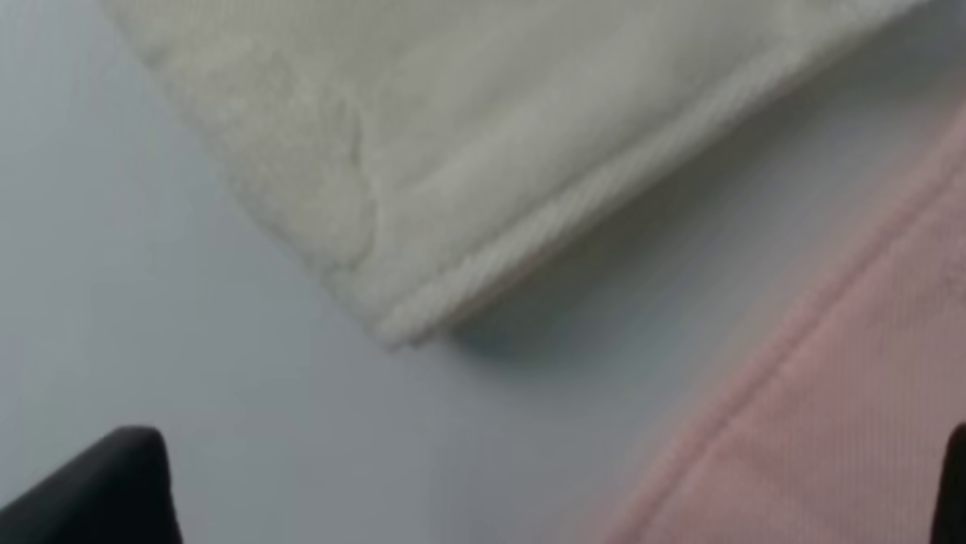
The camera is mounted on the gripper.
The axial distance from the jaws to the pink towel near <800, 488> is 3.5cm.
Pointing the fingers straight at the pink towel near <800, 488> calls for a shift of 4.3cm to the right and 3.1cm down.
